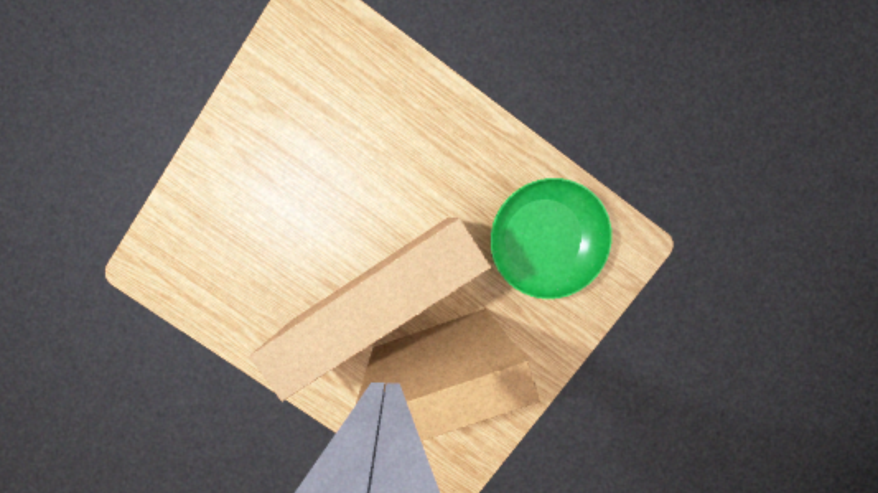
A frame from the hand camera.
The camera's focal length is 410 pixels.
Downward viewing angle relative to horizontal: 85°
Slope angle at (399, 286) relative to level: 0°
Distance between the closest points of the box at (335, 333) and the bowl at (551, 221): 0.016 m
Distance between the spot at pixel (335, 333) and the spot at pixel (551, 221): 0.232 m
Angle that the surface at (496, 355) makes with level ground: 90°
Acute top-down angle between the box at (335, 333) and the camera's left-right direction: 33°
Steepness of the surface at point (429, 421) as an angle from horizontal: 0°
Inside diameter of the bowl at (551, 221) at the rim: 0.108 m
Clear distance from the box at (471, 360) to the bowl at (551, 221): 0.033 m
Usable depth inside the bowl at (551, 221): 0.023 m
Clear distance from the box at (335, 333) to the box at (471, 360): 0.026 m
